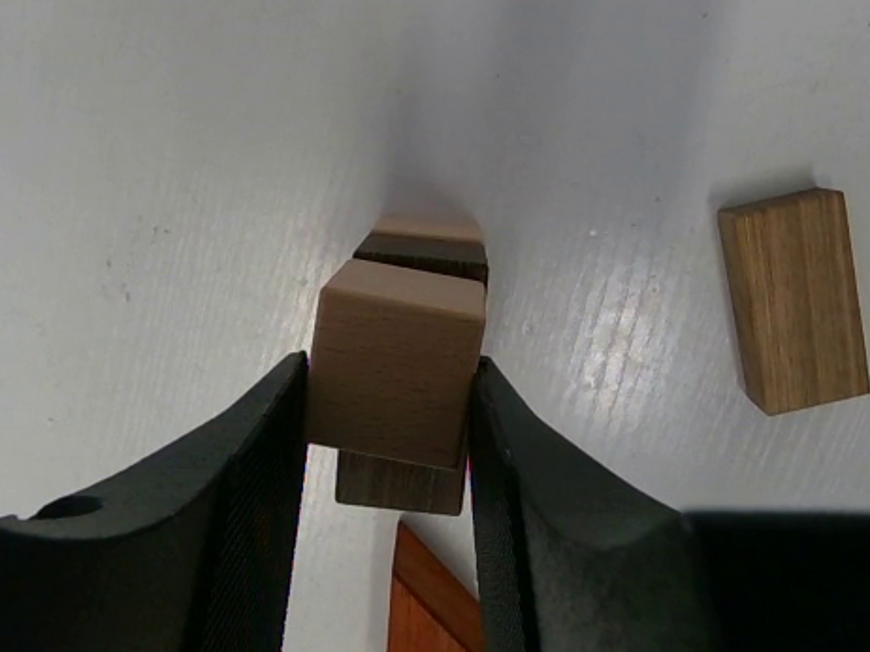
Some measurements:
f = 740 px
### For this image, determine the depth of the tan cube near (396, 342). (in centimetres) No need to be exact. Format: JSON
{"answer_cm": 14}

